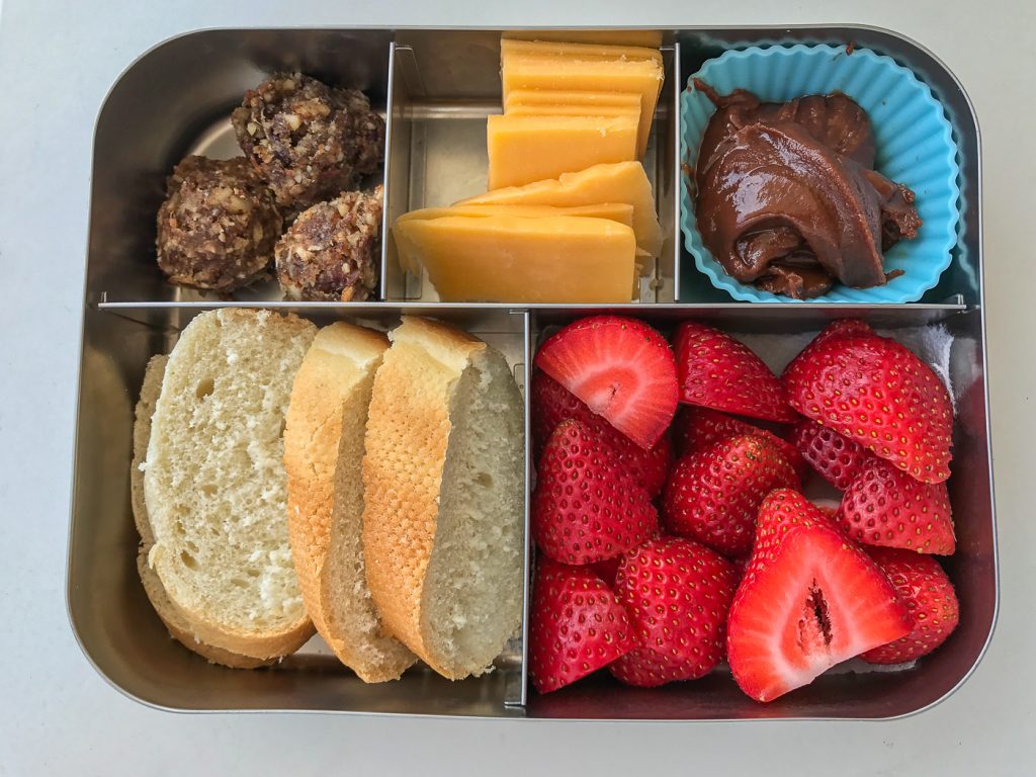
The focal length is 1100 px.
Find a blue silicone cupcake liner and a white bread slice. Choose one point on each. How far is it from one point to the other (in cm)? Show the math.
Blue silicone cupcake liner: pixel (895, 145), depth ≈ 25.7 cm
White bread slice: pixel (444, 497), depth ≈ 23.3 cm
Offset across the image ≈ 13.1 cm
Depth offset = 25.7 - 23.3 = 2.4 cm
Straight-line distance = √(offset across the image² + depth offset²) = √(13.1² + 2.4²) = 13.3 cm
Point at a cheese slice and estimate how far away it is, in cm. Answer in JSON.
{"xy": [521, 259], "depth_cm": 24.5}
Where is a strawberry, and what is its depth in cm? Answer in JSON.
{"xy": [805, 601], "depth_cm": 22.8}
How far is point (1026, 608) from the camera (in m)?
0.26
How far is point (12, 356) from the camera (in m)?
0.27
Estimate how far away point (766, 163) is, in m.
0.24
